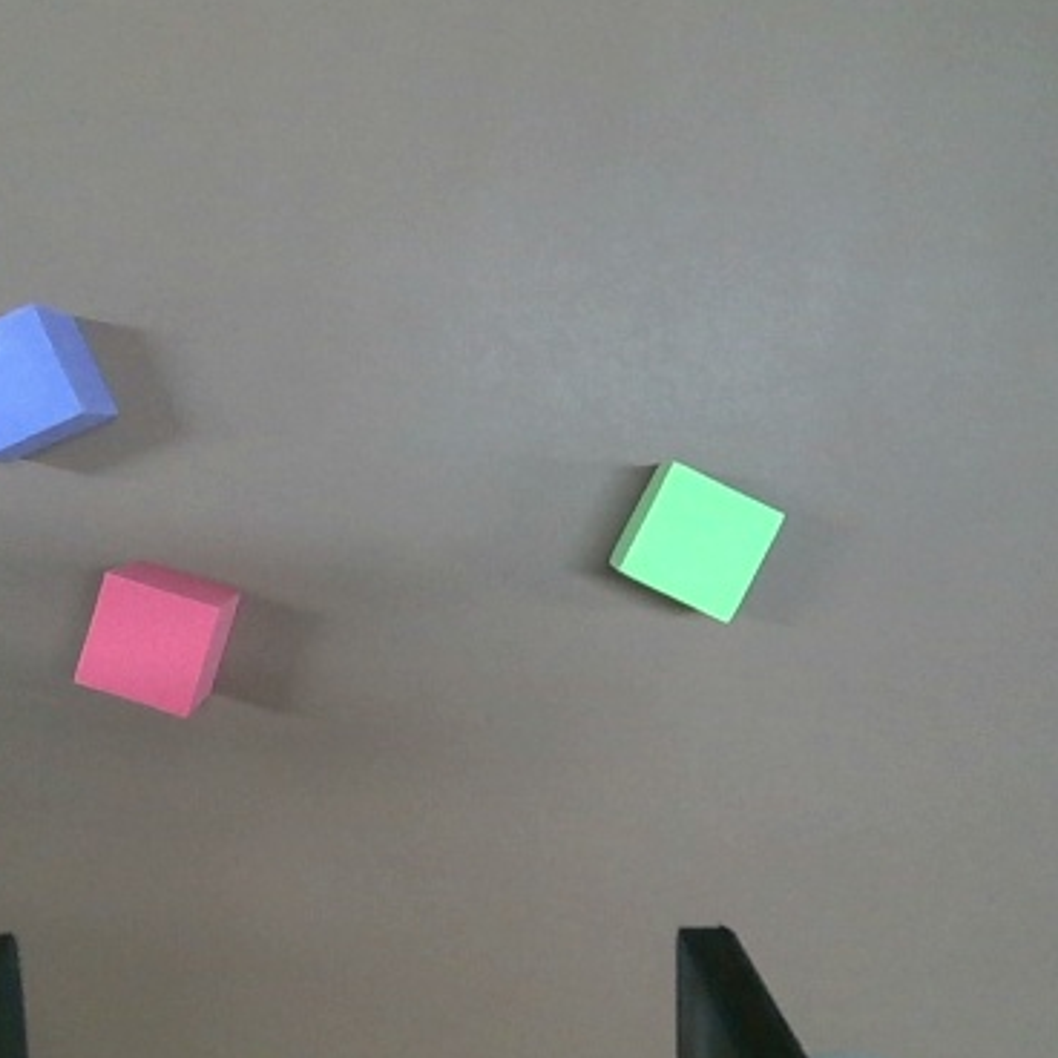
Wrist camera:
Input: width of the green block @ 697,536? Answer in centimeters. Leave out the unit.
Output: 6.6
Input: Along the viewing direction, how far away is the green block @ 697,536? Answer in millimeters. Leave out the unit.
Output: 546
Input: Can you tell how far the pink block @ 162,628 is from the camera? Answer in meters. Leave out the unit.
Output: 0.555
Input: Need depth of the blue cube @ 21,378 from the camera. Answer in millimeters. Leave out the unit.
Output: 544
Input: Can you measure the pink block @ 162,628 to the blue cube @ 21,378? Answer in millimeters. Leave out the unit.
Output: 141
